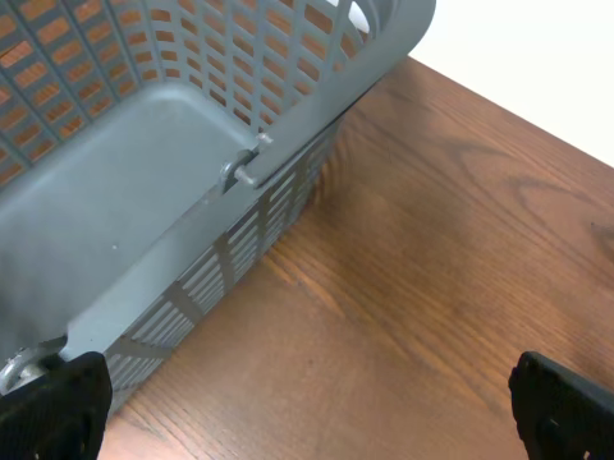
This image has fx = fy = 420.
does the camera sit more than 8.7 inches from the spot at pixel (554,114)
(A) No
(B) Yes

B

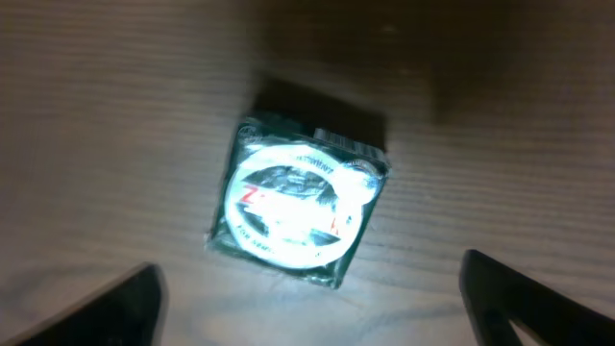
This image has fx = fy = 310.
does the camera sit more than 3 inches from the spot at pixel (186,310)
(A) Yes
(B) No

A

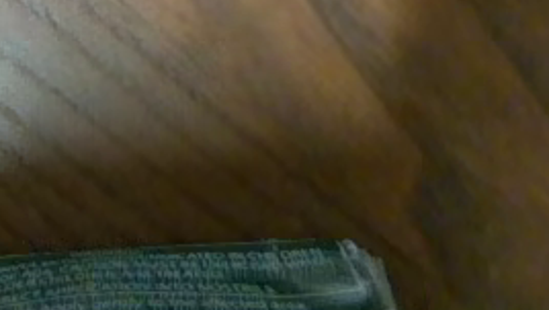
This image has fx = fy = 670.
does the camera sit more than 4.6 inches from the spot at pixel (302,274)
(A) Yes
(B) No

B

